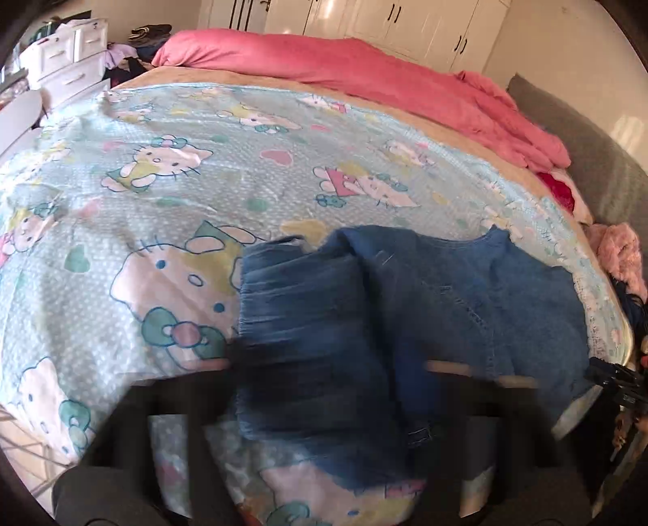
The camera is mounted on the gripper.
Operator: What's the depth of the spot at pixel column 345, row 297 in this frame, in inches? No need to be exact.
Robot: Approximately 4 inches
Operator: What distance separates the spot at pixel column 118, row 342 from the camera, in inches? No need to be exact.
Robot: Approximately 4 inches
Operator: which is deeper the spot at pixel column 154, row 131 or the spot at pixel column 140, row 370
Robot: The spot at pixel column 154, row 131
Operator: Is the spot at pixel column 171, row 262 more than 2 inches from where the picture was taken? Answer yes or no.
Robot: Yes
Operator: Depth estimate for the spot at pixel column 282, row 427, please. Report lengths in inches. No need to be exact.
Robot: Approximately 3 inches
